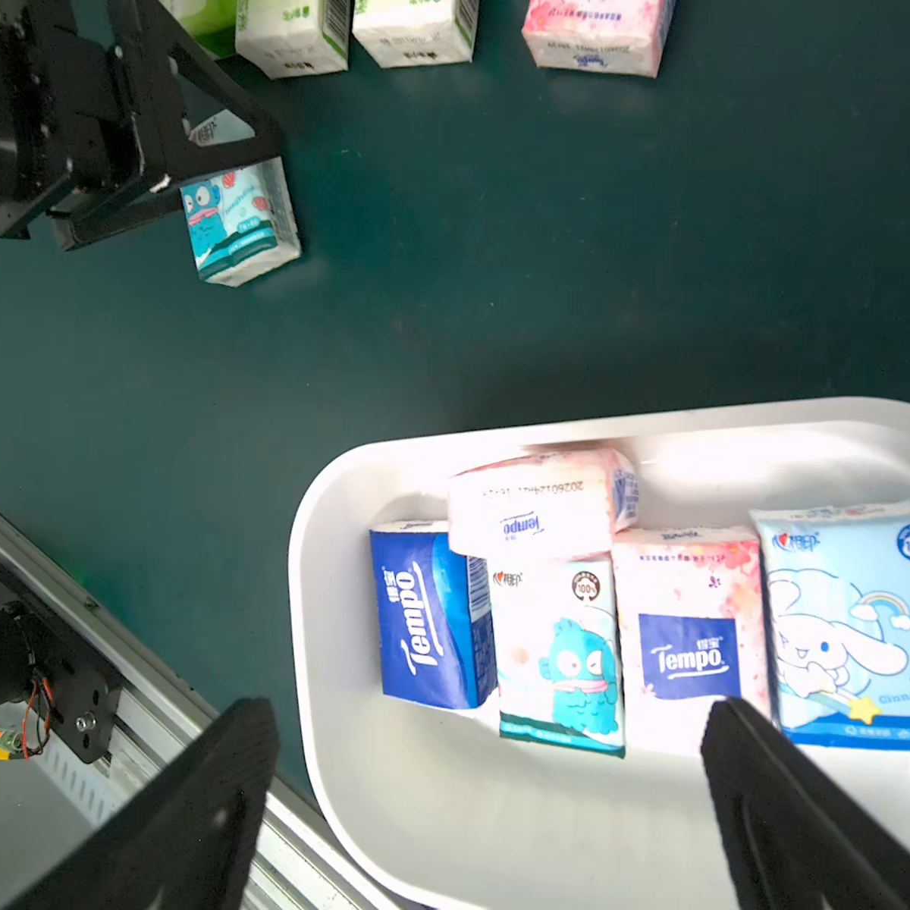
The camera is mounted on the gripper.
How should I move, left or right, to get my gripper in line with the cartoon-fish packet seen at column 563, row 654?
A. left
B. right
B. right

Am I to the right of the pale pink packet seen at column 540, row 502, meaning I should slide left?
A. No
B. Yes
A. No

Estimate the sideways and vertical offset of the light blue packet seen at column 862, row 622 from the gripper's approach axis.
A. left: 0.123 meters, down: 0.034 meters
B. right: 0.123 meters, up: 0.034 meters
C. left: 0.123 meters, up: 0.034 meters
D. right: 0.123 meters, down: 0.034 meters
D. right: 0.123 meters, down: 0.034 meters

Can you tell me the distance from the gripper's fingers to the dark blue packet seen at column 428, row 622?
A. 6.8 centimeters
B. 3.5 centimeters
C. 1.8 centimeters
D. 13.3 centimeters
D. 13.3 centimeters

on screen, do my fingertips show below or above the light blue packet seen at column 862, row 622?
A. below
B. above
A. below

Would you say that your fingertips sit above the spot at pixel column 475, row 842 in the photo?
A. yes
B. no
A. yes

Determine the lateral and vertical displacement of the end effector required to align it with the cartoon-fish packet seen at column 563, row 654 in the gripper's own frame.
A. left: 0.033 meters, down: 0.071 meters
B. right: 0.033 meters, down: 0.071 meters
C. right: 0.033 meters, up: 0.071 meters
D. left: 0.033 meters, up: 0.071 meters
B. right: 0.033 meters, down: 0.071 meters

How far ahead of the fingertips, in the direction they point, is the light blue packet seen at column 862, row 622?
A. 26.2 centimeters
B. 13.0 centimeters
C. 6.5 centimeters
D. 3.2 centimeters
C. 6.5 centimeters

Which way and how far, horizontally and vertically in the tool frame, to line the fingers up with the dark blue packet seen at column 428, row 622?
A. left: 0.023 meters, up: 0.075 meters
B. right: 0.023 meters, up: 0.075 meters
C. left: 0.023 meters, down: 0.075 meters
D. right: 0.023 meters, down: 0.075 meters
C. left: 0.023 meters, down: 0.075 meters

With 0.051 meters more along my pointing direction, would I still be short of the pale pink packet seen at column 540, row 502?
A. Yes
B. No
A. Yes

